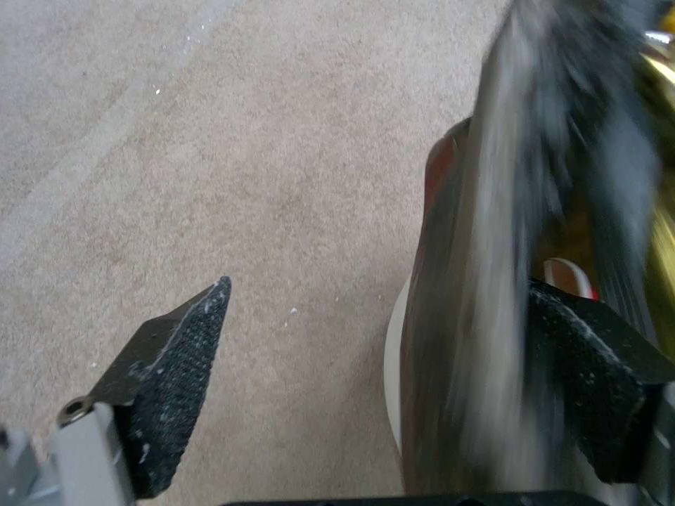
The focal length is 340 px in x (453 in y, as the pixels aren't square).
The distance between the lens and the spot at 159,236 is 38 cm.
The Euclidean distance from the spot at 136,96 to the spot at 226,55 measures 14 cm.
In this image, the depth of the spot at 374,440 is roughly 33 cm.
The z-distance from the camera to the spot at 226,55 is 52 cm.
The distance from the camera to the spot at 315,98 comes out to 50 cm.
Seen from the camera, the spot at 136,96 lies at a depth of 47 cm.
